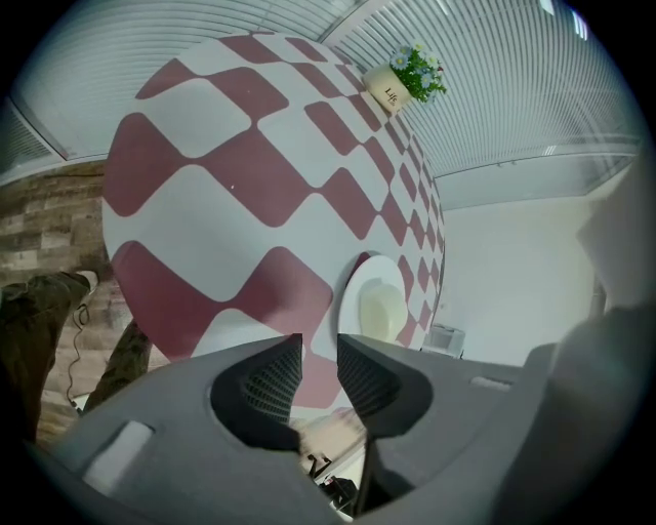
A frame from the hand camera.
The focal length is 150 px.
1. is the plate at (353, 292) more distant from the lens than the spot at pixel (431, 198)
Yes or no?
No
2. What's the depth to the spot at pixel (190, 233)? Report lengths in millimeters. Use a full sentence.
The spot at pixel (190, 233) has a depth from the camera of 85 millimeters.
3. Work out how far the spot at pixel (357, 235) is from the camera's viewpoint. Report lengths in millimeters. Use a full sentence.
The camera is separated from the spot at pixel (357, 235) by 187 millimeters.
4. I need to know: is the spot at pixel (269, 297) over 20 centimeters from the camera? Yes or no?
No
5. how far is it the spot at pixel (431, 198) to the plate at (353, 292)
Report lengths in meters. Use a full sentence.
Taking depth into account, the spot at pixel (431, 198) and the plate at (353, 292) are 0.467 meters apart.
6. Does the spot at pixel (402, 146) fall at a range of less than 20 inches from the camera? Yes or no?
Yes
